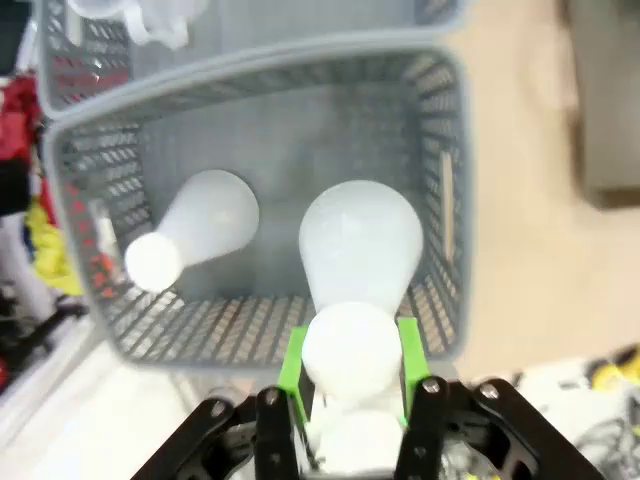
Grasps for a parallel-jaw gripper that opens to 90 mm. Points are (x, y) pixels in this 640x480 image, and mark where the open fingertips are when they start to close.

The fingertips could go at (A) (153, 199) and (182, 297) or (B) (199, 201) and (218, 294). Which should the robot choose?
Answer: A

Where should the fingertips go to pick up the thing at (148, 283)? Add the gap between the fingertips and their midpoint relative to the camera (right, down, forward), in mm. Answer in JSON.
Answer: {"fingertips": [[157, 212], [190, 282]], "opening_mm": 57, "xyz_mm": [-108, 2, 250]}

